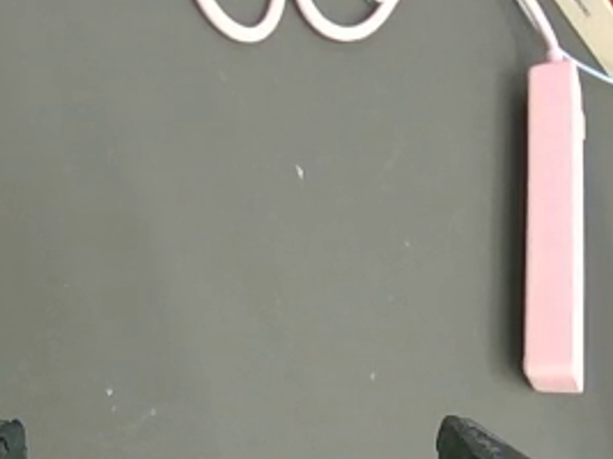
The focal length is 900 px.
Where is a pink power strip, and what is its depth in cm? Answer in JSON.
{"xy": [556, 104], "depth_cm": 53.5}
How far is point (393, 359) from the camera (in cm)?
45.3
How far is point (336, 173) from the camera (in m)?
0.452
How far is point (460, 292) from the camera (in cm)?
49.6
